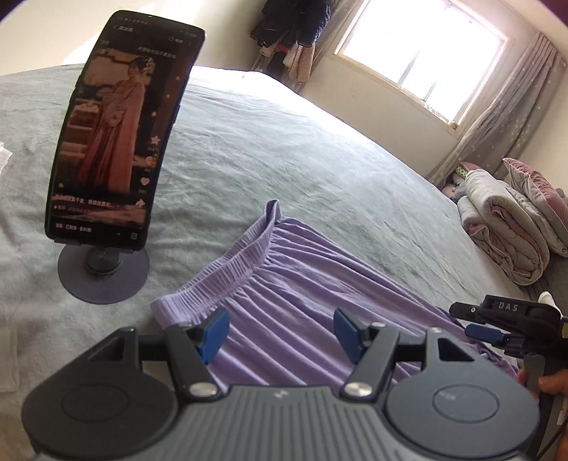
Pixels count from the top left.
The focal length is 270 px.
depth of point (136, 344)
I need it in centimeters. Answer: 7.8
What's the z-distance of point (212, 72) from the camera? I need it in centimeters. Answer: 99.9
In three-dimensional space, how far apart are point (136, 344) and point (288, 109)? I need it in centimeters. Answer: 107.8
How far from the camera would you say point (203, 75) is? I need it in centimeters. Answer: 88.0
Is point (113, 240) located more distant from the camera compared to point (327, 307)? True or false? Answer: false
depth from camera for point (134, 196)
I need it in centimeters. Answer: 15.0
What's the straight distance from point (134, 196) over to point (113, 240)? I need it in centimeters. Answer: 3.2
